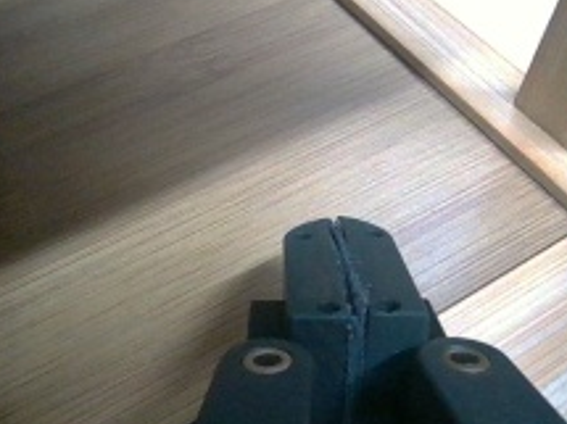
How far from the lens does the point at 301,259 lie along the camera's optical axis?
8.7 cm

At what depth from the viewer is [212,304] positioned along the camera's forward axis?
0.372 feet

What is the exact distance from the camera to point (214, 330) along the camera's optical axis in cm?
11.0

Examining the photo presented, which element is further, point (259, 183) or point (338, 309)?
point (259, 183)

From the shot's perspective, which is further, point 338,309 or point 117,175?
point 117,175

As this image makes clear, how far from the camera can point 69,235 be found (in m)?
0.123

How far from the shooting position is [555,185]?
0.126 meters

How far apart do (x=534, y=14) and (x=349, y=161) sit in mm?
88

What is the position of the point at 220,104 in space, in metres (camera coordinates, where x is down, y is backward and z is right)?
(-0.027, -0.147, -0.016)

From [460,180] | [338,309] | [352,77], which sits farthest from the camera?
[352,77]

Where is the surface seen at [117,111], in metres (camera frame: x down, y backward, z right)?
(-0.025, -0.145, -0.042)

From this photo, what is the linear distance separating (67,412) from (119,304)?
23 mm

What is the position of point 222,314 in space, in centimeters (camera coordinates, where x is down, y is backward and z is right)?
(2.0, -11.2, -1.2)

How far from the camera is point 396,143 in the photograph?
138 mm

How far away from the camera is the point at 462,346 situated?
70 millimetres

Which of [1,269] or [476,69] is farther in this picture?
[476,69]

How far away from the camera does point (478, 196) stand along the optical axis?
0.128 metres

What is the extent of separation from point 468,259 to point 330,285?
0.051 metres

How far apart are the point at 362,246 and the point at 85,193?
71mm

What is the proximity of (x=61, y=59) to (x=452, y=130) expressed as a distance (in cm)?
10.4

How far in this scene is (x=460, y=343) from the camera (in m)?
0.071

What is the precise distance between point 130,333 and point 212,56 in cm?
8.2

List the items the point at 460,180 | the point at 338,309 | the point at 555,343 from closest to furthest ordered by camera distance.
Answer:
the point at 338,309 < the point at 555,343 < the point at 460,180
